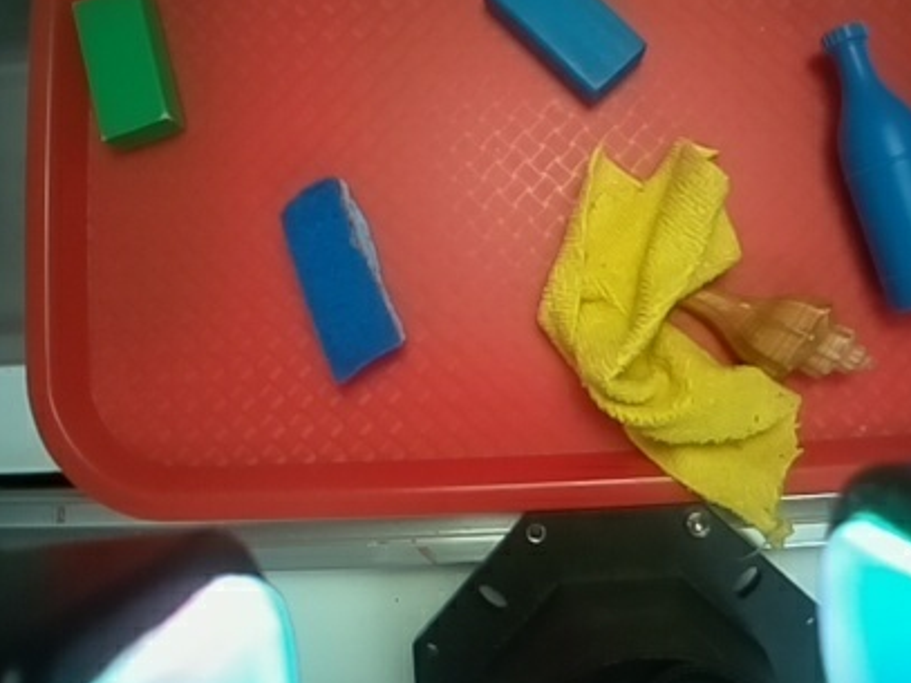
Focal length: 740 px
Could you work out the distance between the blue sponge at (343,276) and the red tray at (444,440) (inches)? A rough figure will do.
3
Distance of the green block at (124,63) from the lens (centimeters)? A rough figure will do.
28
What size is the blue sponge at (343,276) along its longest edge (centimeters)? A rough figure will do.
7
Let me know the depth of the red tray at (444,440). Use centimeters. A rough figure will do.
28
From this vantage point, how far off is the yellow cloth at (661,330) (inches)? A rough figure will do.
11
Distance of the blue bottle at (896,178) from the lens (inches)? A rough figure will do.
11
